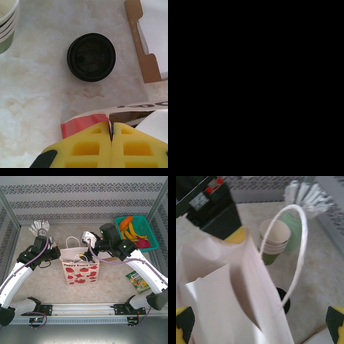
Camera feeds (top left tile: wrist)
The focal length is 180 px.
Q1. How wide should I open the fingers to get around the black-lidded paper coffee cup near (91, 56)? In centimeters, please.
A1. about 9.4 centimeters

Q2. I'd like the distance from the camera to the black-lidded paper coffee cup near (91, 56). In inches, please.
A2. about 13.3 inches

